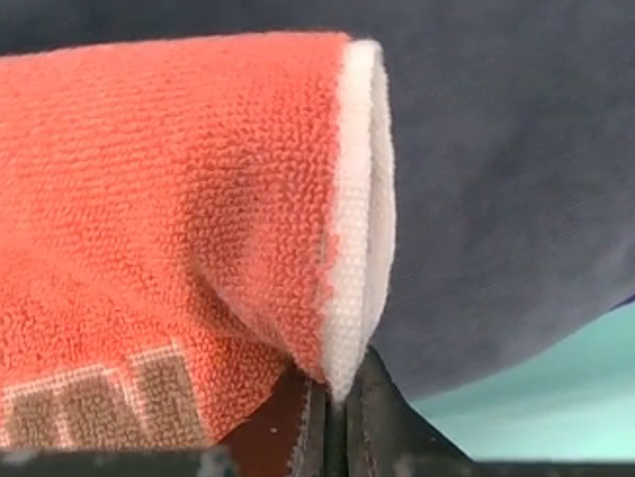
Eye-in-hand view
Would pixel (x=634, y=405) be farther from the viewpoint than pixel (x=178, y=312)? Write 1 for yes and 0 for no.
1
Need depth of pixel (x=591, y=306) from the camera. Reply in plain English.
Pixel (x=591, y=306) has a depth from the camera of 9.4 inches.
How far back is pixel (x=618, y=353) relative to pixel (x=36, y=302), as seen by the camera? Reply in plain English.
Pixel (x=618, y=353) is farther from the camera than pixel (x=36, y=302) by 5.5 inches.
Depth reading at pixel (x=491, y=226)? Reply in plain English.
Looking through the camera, pixel (x=491, y=226) is about 9.2 inches away.
